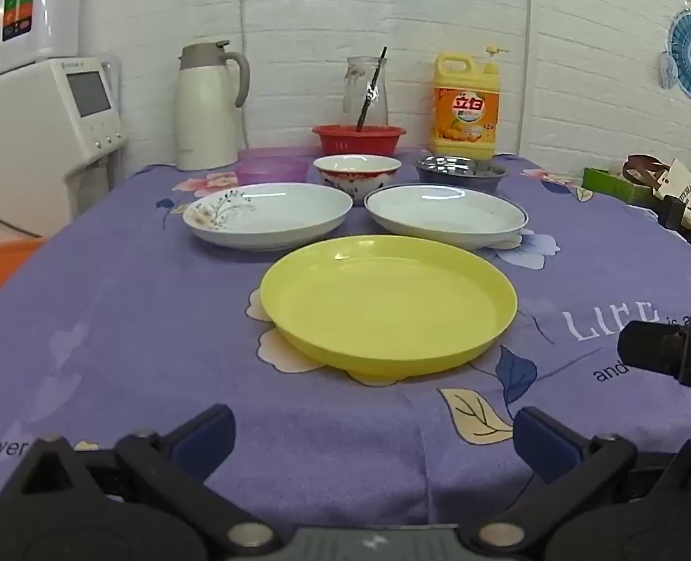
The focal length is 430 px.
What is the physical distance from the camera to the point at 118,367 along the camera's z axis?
0.245 metres

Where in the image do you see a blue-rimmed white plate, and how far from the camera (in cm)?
[445,214], 48.8 cm

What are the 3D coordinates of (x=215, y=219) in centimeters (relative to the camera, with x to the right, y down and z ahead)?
(-14.6, -6.9, 46.4)

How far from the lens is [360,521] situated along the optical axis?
0.163 m

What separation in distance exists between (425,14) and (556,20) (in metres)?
0.350

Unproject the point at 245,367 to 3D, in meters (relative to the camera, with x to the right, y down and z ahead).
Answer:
(-0.061, 0.051, 0.249)

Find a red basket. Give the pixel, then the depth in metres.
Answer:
[357, 137], 0.752 metres

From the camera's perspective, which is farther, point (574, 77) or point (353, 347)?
point (574, 77)

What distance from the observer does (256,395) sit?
227 mm

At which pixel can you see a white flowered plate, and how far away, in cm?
(267, 214), 48.9 cm

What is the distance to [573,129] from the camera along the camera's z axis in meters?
0.978

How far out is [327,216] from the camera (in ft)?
1.491

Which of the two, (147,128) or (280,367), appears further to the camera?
(147,128)

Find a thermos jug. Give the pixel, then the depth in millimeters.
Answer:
(207, 104), 740 millimeters

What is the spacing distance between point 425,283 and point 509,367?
11.2cm

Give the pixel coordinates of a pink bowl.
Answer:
[269, 168]

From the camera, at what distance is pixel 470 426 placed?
199 millimetres

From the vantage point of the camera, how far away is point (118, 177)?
35.01 inches

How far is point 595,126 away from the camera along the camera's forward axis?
0.980 metres

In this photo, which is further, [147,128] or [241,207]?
[147,128]

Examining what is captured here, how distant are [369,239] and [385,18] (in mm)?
708

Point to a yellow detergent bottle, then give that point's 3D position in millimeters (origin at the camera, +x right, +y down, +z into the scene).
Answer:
(465,107), at (246, -366, 824)

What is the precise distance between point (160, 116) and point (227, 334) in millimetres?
779
